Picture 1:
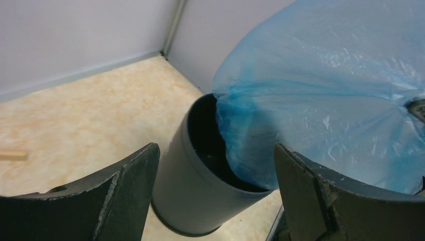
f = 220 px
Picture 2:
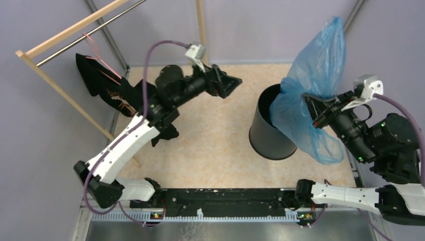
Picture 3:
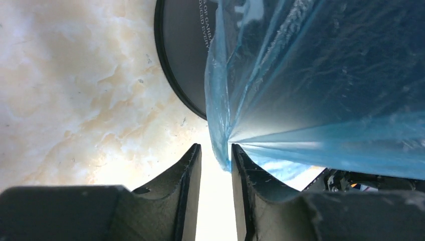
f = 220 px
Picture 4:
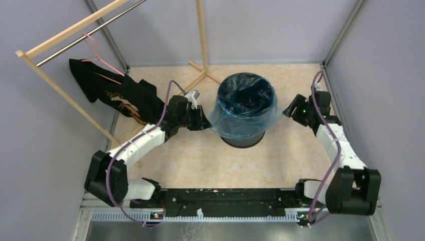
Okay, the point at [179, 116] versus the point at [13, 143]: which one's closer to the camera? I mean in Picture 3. The nearer one is the point at [13, 143].
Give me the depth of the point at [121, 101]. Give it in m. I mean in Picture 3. I'd say 0.227 meters.
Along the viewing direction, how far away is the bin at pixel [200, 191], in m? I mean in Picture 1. It's roughly 0.364 meters from the lens.
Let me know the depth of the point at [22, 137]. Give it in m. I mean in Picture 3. 0.186 meters from the camera.
